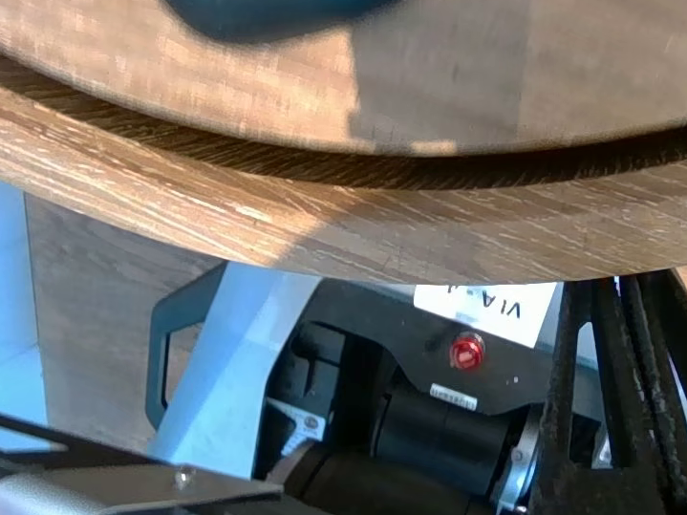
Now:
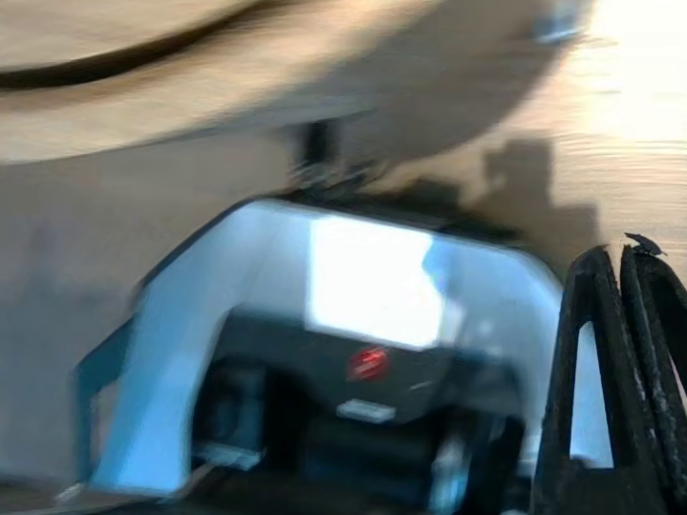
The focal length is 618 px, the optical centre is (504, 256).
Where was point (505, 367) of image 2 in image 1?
hidden
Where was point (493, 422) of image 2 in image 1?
[578, 424]
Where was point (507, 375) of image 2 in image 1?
hidden
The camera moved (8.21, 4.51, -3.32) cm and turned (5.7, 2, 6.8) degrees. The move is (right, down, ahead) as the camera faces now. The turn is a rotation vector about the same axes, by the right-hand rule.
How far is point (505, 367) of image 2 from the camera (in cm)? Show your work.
Match in image 1: hidden, so can't triangulate
Depth by eye: about 59.0 cm
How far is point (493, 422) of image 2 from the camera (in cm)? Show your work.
Match in image 1: (578, 424)
Lens distortion: small
Without the rotation = (578, 424) rotated by (-5.7, -2, -6.8) degrees = (582, 482)
Parallax in x = 582 - 493 = 89 px
Pixels from centre = 582 - 504 = 78 px
Depth = (focal length * move right - pixels from centre * move ahead) / parallax = (618 * 8.21 - 78 * (-3.32)) / 89 = (5073.78 - (-258.96)) / 89 = 5332.74 / 89 = 59.9 cm
